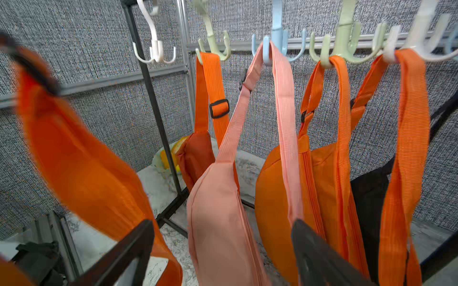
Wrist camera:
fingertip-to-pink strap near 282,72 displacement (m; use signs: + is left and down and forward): -0.067, -0.070, 0.139
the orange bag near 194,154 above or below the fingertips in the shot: above
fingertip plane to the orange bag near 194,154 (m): 0.267
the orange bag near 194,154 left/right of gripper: left
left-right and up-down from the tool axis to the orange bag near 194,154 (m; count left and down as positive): 0.073, 0.114
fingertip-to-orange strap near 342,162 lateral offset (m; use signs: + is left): -0.144
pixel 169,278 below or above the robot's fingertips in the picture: below
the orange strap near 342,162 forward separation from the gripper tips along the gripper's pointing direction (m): 0.102
